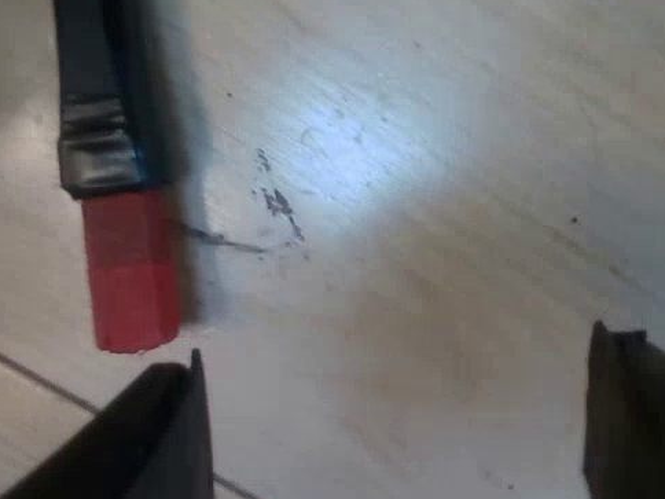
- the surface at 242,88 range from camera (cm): 27
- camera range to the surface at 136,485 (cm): 9
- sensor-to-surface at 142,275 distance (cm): 25
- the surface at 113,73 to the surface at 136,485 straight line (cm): 19
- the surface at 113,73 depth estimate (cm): 25
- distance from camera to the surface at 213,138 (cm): 27
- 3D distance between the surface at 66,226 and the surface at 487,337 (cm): 14
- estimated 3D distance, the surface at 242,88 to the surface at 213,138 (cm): 2
